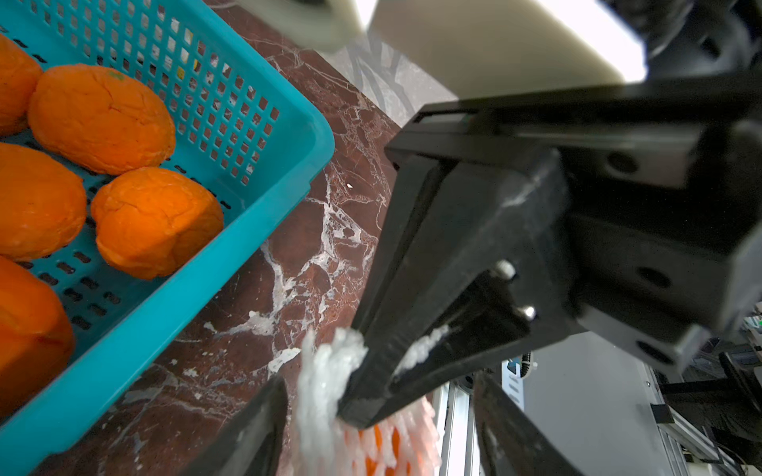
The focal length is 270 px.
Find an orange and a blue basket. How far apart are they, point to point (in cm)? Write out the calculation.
Orange: pixel (99, 118), depth ≈ 16.1 cm
Blue basket: pixel (255, 137), depth ≈ 21.4 cm
Difference across the image ≈ 7.0 cm
Depth difference = 21.4 - 16.1 = 5.3 cm
Total distance = sqrt(difference across the image^2 + depth difference^2) = sqrt(7.0^2 + 5.3^2) = 8.8 cm
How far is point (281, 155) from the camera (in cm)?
21.5
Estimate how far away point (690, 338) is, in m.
0.062
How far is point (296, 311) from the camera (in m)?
0.235
